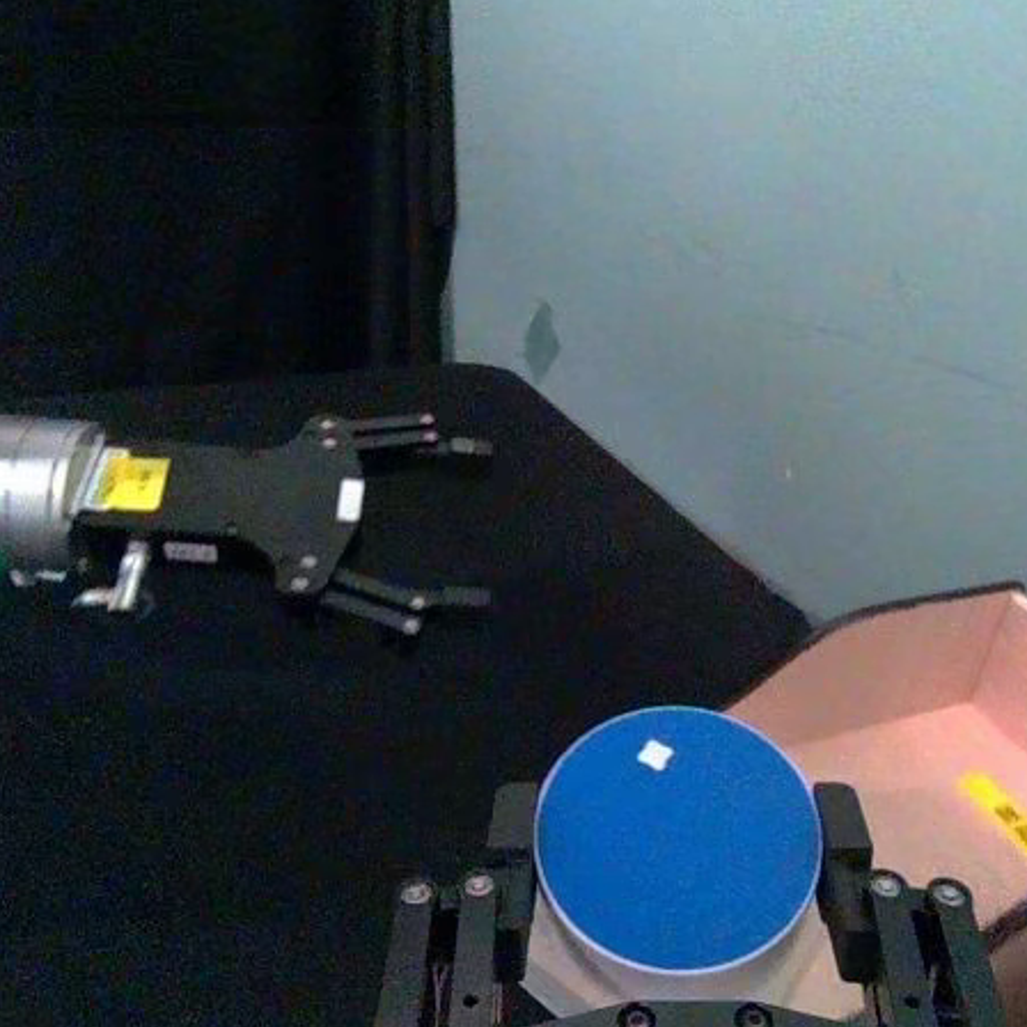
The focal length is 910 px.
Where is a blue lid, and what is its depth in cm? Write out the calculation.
Location: (677, 819)
Endpoints: (537, 840), (819, 840)
Apparent span = 819 - 537 = 282 px
True span ~ 4.6 cm
Depth = focal length * true span / apparent span = 910 * 4.6 / 282 = 14.8 cm
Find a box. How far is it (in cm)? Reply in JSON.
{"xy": [1002, 755], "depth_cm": 34.1}
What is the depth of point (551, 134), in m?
0.736
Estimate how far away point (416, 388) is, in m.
0.816
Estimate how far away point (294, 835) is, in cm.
37.6
